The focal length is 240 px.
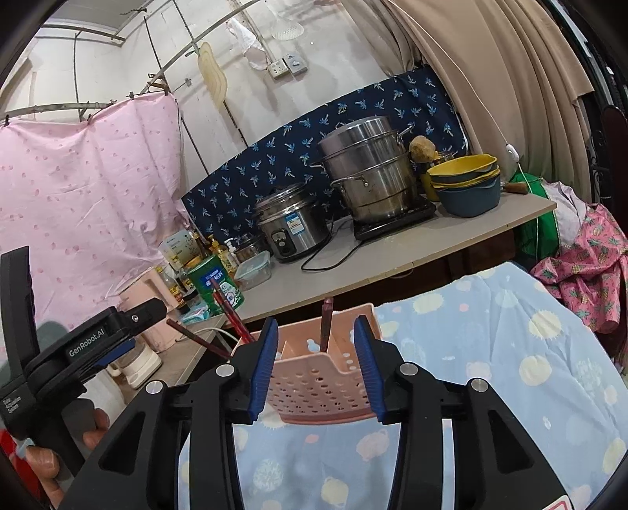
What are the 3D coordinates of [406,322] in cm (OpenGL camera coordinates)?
(16.2, -10.5, -40.5)

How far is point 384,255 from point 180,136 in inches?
50.69

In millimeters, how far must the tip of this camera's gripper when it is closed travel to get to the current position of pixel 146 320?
132

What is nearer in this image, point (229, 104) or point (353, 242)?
point (353, 242)

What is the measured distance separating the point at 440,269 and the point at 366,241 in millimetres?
256

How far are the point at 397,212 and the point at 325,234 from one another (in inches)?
12.47

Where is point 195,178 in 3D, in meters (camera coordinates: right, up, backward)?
(-0.691, 0.490, -1.221)

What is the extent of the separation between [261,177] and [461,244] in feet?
2.990

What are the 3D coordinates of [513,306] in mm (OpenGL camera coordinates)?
(329, -71, -300)

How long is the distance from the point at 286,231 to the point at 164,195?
71.0 cm

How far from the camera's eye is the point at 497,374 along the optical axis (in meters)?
0.226

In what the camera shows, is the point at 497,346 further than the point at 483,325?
No

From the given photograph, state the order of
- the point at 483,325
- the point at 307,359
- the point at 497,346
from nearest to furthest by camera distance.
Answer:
the point at 307,359 < the point at 497,346 < the point at 483,325

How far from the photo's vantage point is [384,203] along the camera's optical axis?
71.6cm

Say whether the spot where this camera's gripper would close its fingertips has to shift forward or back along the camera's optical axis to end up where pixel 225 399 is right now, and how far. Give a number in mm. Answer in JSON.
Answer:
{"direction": "back", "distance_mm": 63}

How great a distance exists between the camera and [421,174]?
0.813 m

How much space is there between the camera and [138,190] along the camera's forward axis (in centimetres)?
88.6

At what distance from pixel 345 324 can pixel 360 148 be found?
55.3 centimetres

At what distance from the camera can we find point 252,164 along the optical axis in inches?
41.65

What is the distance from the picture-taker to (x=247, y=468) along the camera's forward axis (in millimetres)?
247

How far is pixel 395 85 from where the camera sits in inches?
32.24

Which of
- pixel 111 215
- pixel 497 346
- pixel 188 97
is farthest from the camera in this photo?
pixel 188 97

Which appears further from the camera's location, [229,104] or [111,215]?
[229,104]

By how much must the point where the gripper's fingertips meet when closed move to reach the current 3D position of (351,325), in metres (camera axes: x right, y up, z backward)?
(0.042, -0.038, -0.156)

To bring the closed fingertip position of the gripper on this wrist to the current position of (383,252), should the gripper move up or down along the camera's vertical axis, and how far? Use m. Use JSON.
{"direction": "up", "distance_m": 0.068}

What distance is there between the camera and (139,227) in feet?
2.954

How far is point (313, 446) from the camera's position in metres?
0.257
